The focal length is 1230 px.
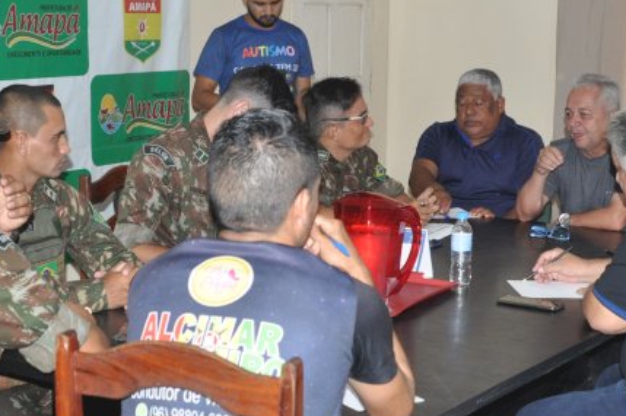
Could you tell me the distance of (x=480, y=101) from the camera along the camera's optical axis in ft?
15.3

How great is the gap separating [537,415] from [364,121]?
153 cm

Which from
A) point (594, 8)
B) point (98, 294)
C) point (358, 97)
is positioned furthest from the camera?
point (594, 8)

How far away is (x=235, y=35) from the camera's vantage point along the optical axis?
530 cm

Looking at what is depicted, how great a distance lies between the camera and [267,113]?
6.42ft

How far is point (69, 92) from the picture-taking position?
475 centimetres

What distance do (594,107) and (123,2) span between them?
1962 mm

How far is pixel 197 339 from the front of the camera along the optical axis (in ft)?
5.60

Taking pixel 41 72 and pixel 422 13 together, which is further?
pixel 422 13

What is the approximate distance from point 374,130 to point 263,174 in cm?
492

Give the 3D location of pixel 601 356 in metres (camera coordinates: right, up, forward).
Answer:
(0.80, -0.41, 3.38)

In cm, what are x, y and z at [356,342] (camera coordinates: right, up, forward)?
(6, -19, 176)

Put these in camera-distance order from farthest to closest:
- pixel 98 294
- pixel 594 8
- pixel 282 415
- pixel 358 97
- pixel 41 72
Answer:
pixel 594 8, pixel 41 72, pixel 358 97, pixel 98 294, pixel 282 415

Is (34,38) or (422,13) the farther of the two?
(422,13)

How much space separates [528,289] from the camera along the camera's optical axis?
117 inches

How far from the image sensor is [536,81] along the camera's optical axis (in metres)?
6.51

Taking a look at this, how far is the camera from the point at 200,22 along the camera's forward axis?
5493mm

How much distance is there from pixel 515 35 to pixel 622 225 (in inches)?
111

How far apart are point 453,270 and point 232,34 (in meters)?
2.48

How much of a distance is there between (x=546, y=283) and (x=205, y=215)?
3.06ft

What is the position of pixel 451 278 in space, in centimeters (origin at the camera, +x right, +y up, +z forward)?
(35, -18, 307)

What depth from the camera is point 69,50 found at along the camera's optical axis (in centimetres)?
473
